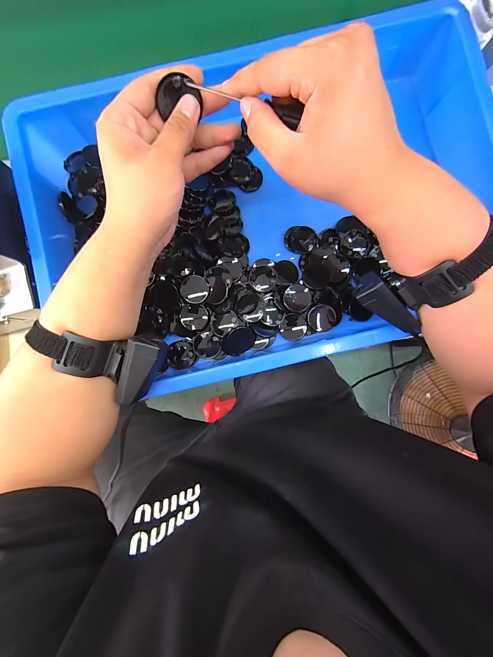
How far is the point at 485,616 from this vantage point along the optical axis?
0.138 metres

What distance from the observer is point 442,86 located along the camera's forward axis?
0.349 metres

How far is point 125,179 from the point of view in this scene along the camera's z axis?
8.26 inches

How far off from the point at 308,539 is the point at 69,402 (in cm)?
22.8

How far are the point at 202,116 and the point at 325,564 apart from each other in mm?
361

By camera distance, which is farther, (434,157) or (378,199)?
(434,157)

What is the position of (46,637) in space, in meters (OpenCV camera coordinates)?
(-0.125, 0.194, 0.165)

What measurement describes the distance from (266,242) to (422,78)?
0.314 m

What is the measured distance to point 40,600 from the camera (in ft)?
0.592

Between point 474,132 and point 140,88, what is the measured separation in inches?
15.42

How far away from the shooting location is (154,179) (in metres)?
0.209

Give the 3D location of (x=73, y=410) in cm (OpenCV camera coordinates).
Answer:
(-15.9, 7.6, 24.3)

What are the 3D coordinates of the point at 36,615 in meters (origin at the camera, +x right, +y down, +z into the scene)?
(-0.139, 0.190, 0.174)

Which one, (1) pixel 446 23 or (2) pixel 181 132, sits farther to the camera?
(1) pixel 446 23

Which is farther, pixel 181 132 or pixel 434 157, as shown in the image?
pixel 434 157

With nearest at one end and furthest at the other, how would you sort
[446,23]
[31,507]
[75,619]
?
[75,619], [31,507], [446,23]

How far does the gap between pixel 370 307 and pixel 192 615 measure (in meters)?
0.279

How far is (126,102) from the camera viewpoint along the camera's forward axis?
20.6cm

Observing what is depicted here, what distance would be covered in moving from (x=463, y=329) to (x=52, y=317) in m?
0.362

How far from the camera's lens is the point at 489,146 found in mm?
314

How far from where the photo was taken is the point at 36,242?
30.5 cm

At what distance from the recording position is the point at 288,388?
0.485m

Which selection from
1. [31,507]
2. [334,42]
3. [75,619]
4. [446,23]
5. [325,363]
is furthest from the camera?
[325,363]
